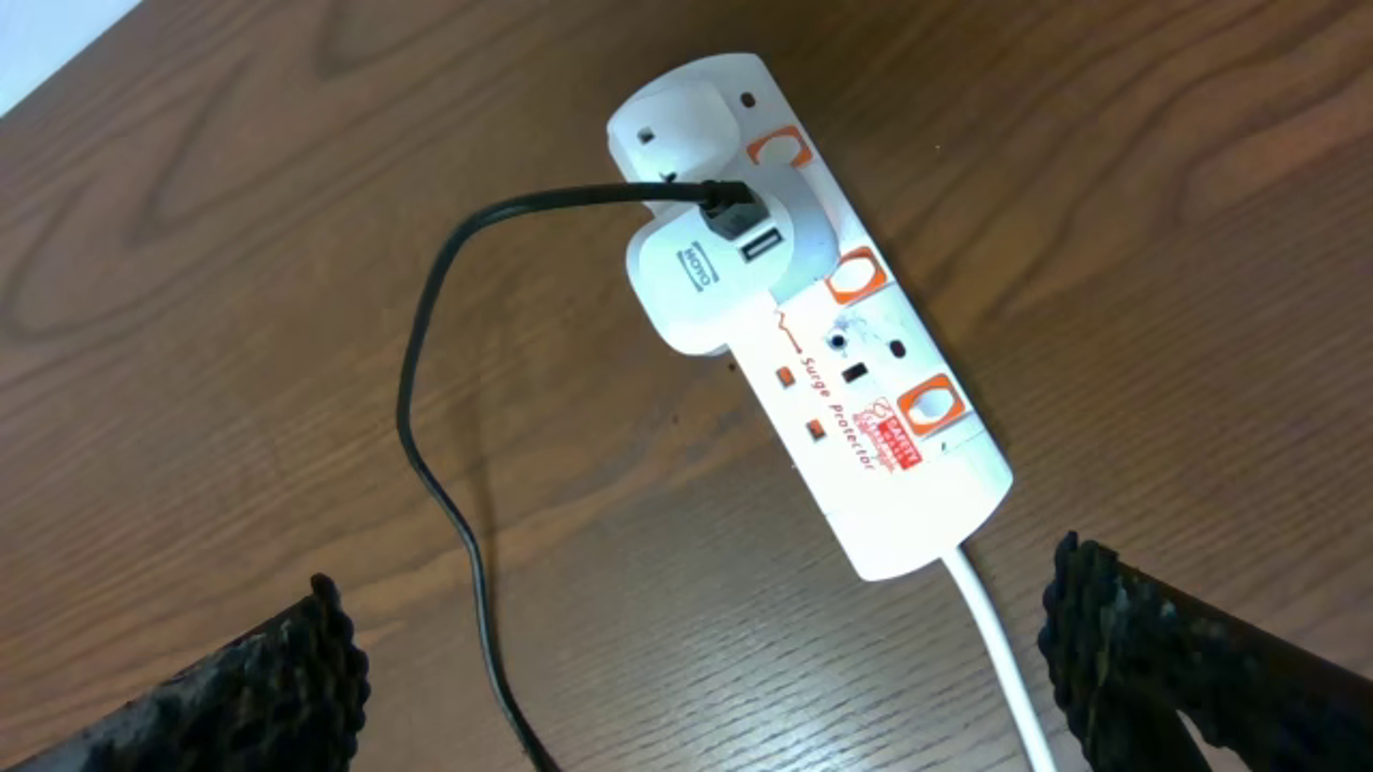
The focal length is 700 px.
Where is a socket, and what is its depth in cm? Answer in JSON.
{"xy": [880, 397], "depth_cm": 24.7}
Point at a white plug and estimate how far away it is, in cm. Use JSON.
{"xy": [719, 279], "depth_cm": 22.8}
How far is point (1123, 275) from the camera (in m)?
0.254
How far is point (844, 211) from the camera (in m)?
0.256
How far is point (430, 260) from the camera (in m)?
0.319
